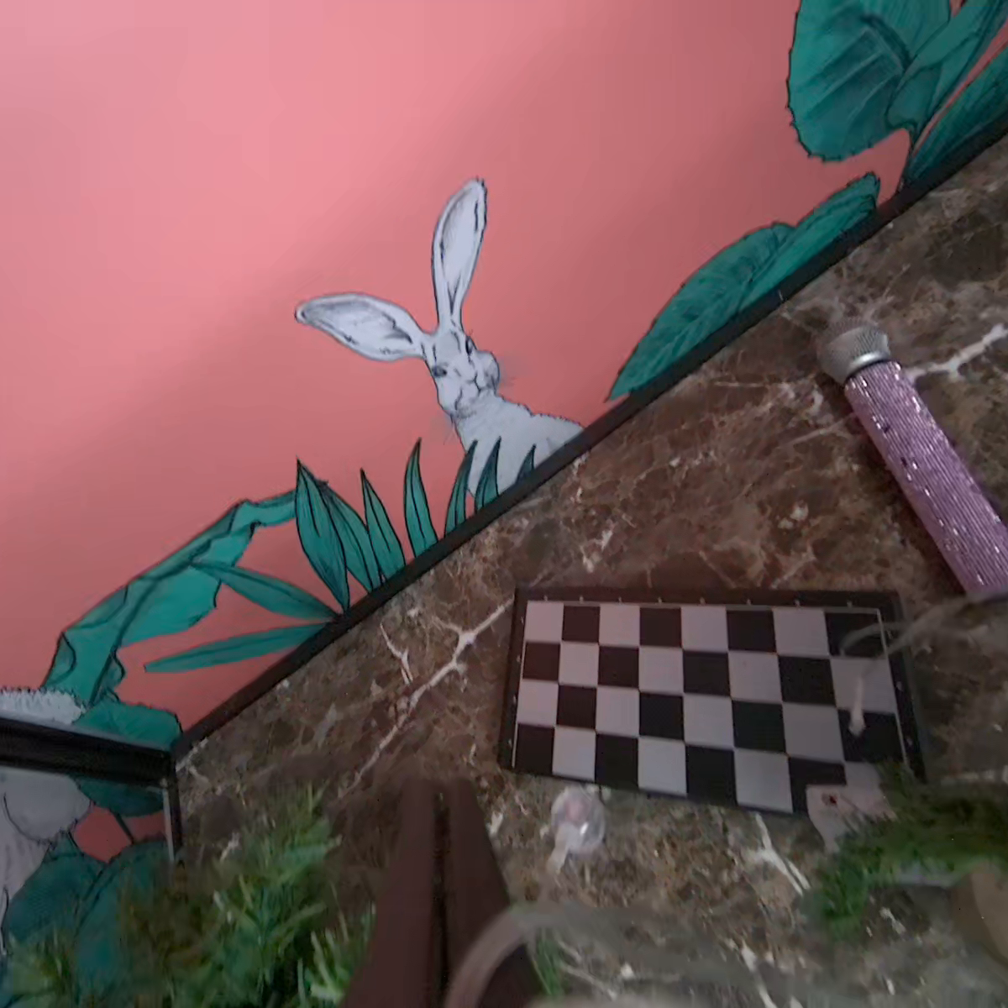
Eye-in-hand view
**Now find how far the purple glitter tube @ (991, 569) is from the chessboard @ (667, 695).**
0.224m

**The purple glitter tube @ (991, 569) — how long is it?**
0.222m

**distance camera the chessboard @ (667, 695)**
0.426m

